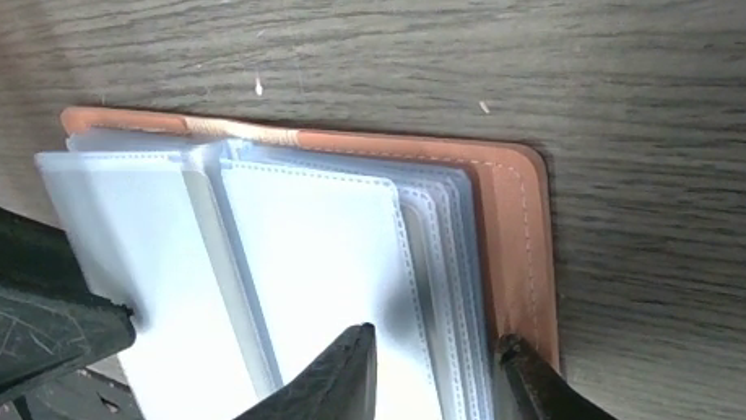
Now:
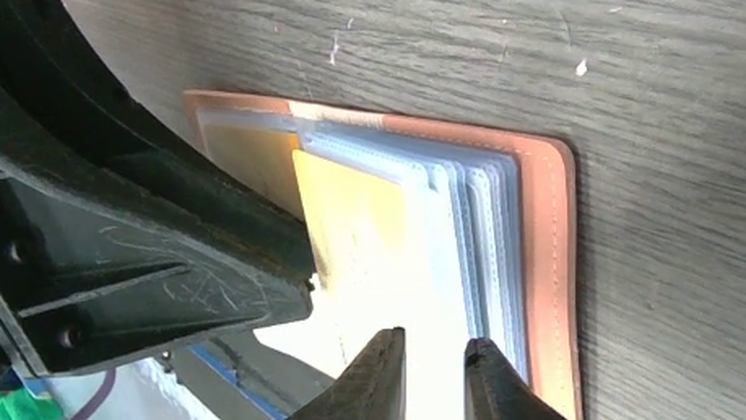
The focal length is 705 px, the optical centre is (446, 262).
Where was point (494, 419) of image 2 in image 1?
on the gripper
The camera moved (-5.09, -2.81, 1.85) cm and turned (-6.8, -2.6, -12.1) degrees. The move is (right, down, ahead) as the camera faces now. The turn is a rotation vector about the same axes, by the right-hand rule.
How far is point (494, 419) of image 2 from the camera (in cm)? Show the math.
Match in image 1: it moves with the camera, so can't triangulate
Depth ≈ 9.4 cm
